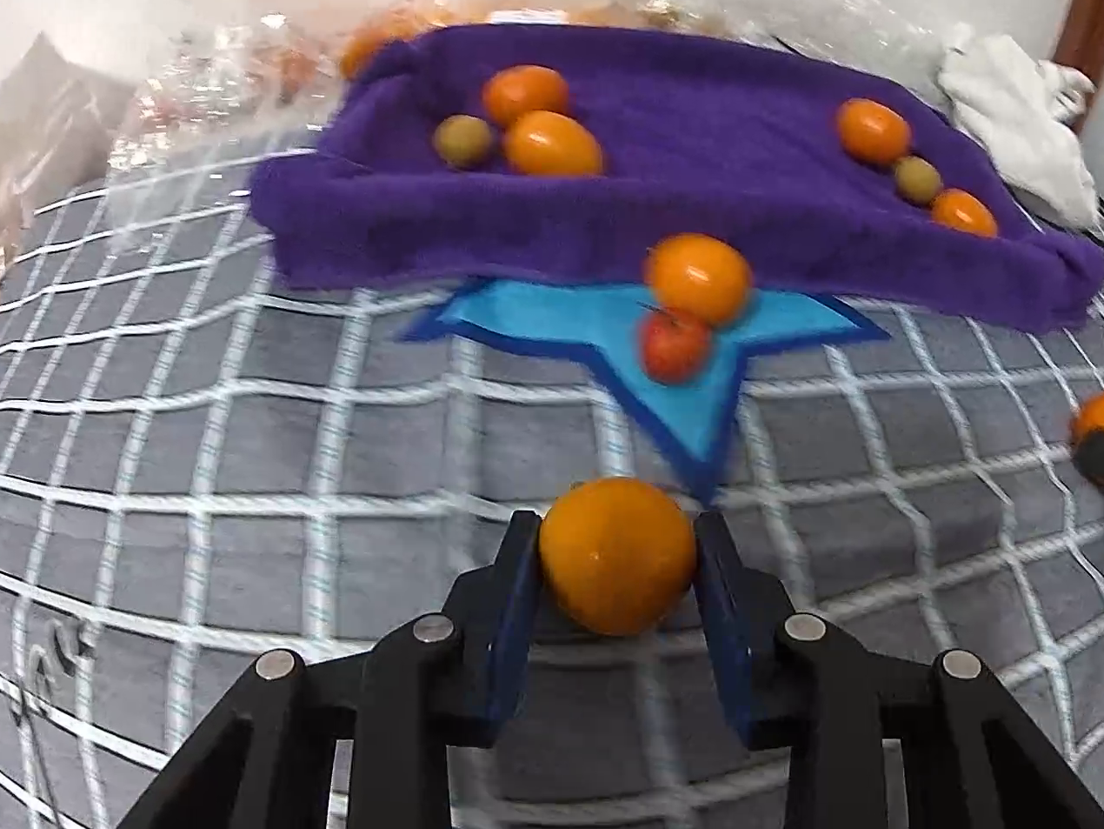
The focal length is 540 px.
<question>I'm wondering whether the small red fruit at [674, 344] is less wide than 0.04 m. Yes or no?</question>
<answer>Yes.</answer>
